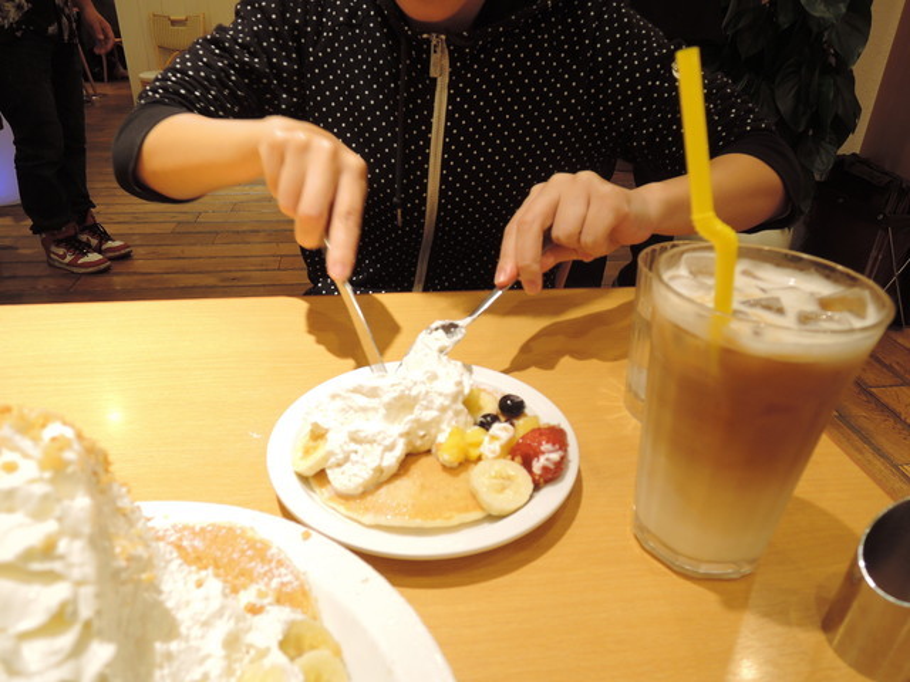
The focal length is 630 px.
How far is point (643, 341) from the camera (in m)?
0.36
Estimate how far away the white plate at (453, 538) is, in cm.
34.3
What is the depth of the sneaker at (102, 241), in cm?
256.8
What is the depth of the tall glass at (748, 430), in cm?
28.2
